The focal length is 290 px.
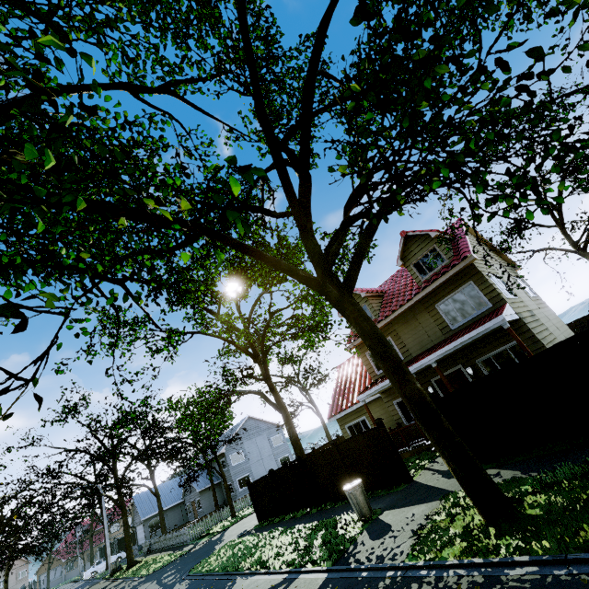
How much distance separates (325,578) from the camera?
689 cm

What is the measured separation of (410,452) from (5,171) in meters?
15.9

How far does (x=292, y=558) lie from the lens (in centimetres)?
895

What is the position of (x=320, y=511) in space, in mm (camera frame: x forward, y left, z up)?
(12844, -1144, -9452)

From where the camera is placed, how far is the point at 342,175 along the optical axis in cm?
514

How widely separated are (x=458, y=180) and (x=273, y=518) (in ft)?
61.3

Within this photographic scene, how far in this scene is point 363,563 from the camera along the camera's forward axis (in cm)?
662

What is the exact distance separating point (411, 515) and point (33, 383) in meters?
8.84

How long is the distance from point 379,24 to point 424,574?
12.3 metres

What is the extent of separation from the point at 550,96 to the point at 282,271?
5393mm

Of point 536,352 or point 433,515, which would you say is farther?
point 536,352

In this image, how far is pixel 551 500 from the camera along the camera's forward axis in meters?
5.17

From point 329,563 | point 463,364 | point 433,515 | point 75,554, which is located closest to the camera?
point 433,515

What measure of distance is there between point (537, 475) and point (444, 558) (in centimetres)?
291

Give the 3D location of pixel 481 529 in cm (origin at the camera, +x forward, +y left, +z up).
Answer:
(554, -352, -442)

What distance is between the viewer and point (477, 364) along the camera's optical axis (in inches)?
518

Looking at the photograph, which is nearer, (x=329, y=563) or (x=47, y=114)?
(x=329, y=563)

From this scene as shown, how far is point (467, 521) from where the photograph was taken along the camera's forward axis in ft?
19.7

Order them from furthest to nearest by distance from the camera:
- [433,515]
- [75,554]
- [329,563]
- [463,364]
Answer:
[75,554] → [463,364] → [329,563] → [433,515]

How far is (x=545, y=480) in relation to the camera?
5.95 m

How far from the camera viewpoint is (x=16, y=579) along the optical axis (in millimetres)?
66625

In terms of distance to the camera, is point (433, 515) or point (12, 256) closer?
point (12, 256)

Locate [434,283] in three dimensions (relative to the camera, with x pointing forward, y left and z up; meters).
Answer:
(14.01, -6.68, 0.50)
